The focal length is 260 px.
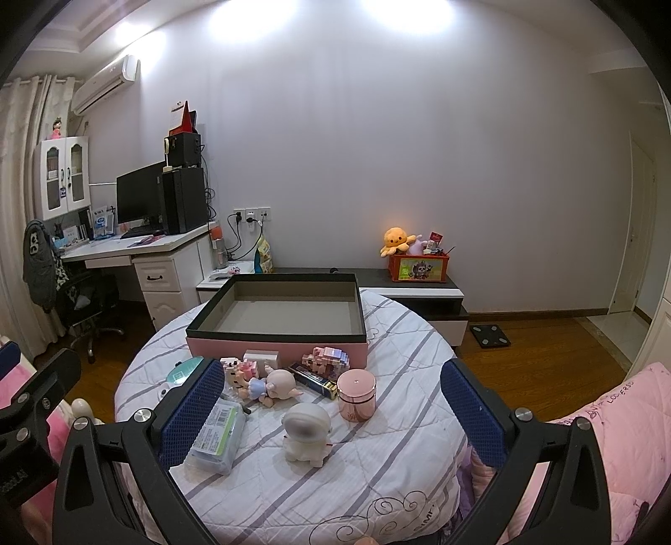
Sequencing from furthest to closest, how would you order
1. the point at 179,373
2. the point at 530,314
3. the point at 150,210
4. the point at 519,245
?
the point at 530,314 → the point at 519,245 → the point at 150,210 → the point at 179,373

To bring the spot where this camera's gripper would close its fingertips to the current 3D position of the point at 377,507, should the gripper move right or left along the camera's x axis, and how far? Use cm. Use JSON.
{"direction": "right", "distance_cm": 4.4}

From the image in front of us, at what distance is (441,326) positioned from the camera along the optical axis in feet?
4.35

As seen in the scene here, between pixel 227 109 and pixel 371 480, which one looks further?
pixel 227 109

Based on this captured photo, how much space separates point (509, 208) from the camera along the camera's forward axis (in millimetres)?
1399

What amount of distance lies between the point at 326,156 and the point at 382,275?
782 millimetres

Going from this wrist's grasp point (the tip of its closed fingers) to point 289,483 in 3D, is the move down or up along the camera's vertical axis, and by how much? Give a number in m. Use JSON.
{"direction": "down", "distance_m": 0.159}

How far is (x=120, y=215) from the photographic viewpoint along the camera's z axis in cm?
138.9

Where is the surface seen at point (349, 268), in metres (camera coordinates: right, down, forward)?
(0.117, -0.115, 1.616)

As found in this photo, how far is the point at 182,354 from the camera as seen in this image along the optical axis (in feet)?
1.27

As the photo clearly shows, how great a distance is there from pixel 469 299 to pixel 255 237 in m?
1.54

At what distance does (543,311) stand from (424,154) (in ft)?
5.48

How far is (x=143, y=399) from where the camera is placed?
27.8 centimetres

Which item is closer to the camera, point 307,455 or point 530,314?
point 307,455

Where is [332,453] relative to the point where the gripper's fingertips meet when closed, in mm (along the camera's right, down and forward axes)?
(1, 144, 110)

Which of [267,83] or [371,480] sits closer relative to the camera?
[371,480]

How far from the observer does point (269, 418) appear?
284 millimetres

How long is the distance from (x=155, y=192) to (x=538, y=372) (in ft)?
8.87

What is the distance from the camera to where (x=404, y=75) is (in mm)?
1124

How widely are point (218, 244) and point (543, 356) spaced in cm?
229.4

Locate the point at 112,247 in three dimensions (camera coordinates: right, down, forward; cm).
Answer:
(-135.4, -24.6, 116.3)

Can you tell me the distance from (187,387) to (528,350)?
77.14 inches

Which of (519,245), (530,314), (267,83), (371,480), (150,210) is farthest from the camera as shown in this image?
(530,314)

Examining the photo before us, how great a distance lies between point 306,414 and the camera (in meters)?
0.23

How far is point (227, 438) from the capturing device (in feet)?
0.73

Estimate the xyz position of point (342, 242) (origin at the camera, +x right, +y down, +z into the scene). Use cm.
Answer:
(7.5, -27.6, 158.1)

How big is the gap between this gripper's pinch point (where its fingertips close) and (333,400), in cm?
21.7
